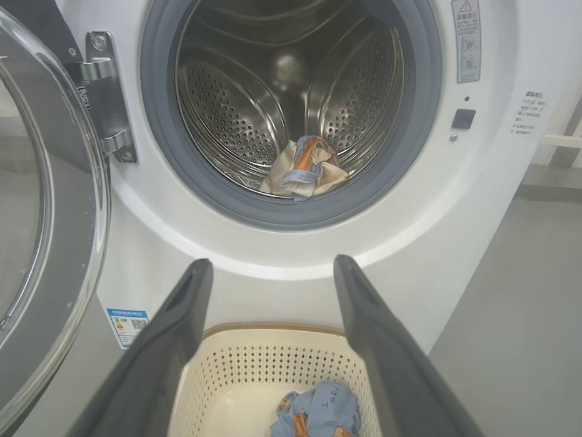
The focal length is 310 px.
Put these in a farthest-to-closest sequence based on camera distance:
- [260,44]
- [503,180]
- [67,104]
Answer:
[260,44]
[503,180]
[67,104]

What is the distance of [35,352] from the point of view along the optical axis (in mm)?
209

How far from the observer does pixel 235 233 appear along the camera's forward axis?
1.474 ft

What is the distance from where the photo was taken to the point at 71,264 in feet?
0.79

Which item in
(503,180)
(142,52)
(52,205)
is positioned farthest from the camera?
(503,180)

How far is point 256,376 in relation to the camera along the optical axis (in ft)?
1.81

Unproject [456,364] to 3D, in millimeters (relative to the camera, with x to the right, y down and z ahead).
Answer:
(324, 287, 614)

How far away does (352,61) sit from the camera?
2.148 ft

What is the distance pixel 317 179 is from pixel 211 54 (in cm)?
38.1

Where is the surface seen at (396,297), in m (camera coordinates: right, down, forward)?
(0.167, 0.126, 0.500)

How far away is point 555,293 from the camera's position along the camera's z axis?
799 mm

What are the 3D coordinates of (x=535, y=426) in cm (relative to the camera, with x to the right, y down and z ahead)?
(41.8, 35.6, 52.3)

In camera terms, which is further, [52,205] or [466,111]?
[466,111]

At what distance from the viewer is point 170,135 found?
14.33 inches

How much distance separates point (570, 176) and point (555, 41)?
1341 millimetres

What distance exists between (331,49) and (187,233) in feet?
1.60

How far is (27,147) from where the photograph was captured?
0.23m

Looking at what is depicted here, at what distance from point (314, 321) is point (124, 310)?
1.037ft

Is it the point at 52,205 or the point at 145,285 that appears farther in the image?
the point at 145,285

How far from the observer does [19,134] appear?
0.752ft

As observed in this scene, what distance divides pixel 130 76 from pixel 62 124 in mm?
155

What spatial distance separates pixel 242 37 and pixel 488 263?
0.86 m

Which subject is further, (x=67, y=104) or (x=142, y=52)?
(x=142, y=52)
